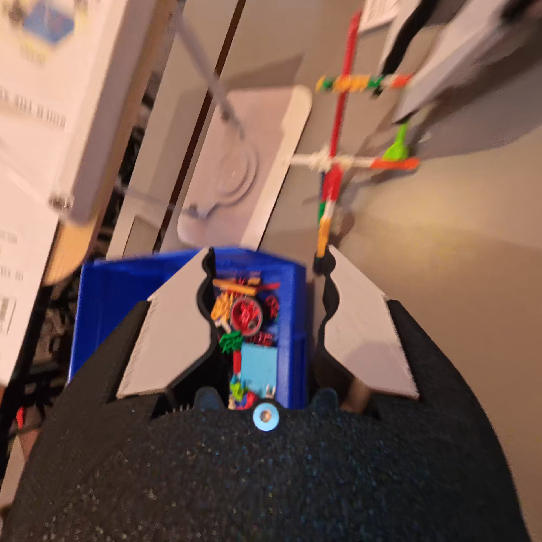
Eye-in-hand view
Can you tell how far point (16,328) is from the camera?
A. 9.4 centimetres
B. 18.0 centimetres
B
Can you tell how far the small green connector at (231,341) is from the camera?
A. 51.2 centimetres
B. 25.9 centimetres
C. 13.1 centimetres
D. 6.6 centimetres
B
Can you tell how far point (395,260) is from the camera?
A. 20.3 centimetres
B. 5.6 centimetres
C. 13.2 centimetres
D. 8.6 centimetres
A
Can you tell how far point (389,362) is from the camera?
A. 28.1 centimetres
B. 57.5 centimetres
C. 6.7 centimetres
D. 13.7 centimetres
C
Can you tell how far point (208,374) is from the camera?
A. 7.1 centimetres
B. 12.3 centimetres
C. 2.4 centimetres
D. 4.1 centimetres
A
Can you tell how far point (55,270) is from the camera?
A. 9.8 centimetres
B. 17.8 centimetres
B
